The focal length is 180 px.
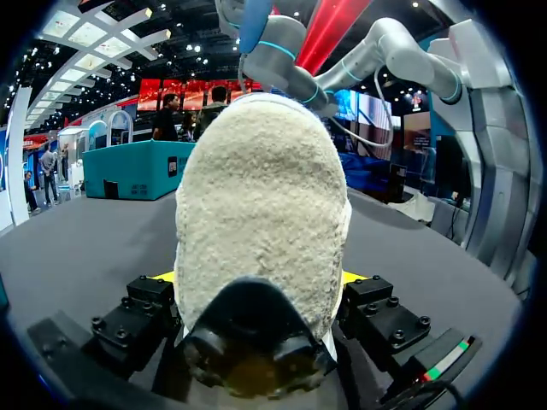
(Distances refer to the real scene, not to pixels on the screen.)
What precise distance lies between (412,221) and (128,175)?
66.8 cm

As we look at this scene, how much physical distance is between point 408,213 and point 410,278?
1.888 metres

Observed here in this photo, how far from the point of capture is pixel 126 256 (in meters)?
0.152

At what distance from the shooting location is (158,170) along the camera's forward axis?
0.369m

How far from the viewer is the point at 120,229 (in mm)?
211

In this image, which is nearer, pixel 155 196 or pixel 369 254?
pixel 369 254

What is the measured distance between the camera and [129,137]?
3.709 m

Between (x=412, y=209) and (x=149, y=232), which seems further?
(x=412, y=209)

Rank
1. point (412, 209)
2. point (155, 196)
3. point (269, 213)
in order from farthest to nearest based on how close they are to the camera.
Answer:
1. point (412, 209)
2. point (155, 196)
3. point (269, 213)

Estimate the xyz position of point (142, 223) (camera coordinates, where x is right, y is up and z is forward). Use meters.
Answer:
(-0.205, -0.031, 0.243)

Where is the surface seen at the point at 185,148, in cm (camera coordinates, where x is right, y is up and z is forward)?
(-26.0, 17.9, 51.2)

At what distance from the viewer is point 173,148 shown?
43.2 centimetres

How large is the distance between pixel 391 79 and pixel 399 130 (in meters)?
1.569

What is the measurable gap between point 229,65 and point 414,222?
5851 millimetres

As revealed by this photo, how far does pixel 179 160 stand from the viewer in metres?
0.473

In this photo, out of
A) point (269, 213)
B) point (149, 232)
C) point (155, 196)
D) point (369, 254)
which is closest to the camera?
point (269, 213)

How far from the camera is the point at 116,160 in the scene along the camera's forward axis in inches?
12.68

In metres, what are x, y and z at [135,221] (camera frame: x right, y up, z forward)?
(-0.224, -0.029, 0.245)

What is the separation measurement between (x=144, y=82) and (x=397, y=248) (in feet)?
20.848

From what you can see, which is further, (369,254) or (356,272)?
(369,254)

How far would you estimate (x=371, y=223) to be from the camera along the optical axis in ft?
0.974

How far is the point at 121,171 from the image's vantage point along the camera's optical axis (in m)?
0.332

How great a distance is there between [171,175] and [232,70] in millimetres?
5517
